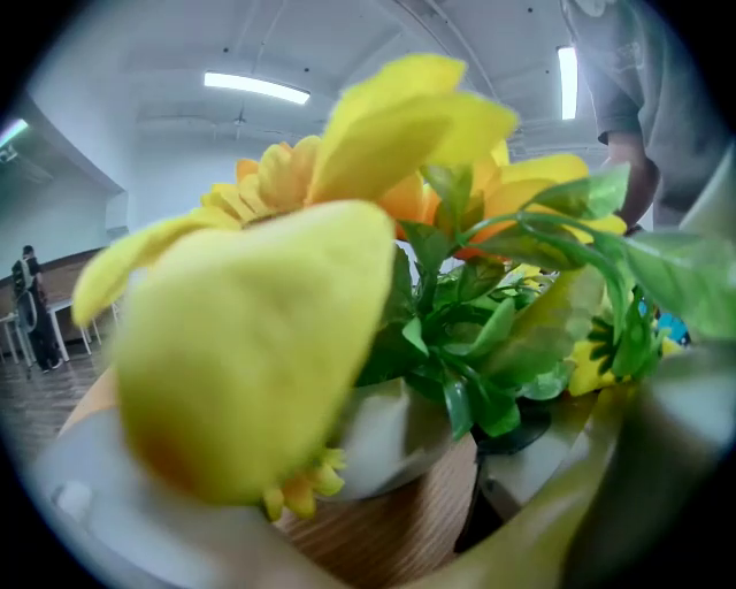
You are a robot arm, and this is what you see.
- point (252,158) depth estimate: 2.15 meters
